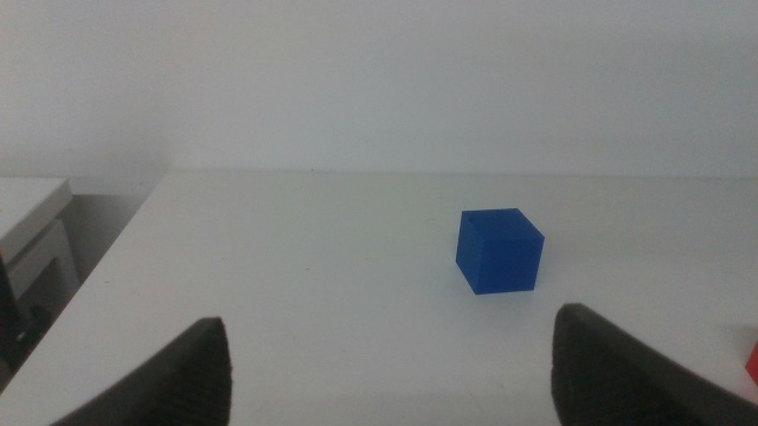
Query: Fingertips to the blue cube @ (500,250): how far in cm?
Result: 31.6 centimetres
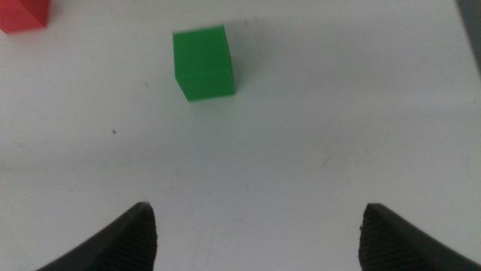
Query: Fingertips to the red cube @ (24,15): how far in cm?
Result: 40.2 centimetres
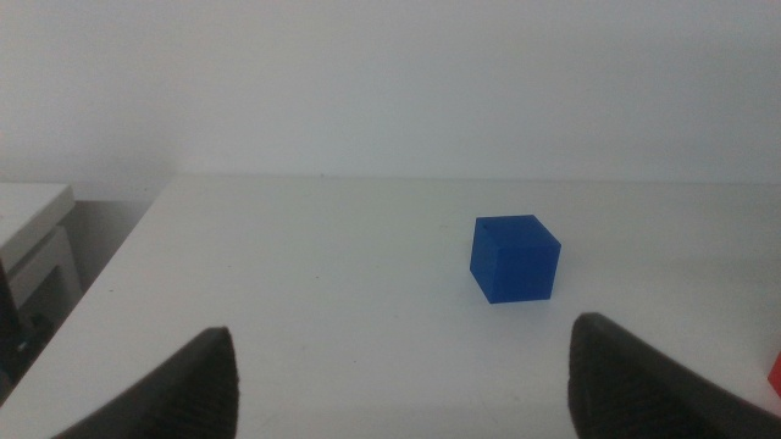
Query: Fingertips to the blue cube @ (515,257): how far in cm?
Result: 31.6 centimetres
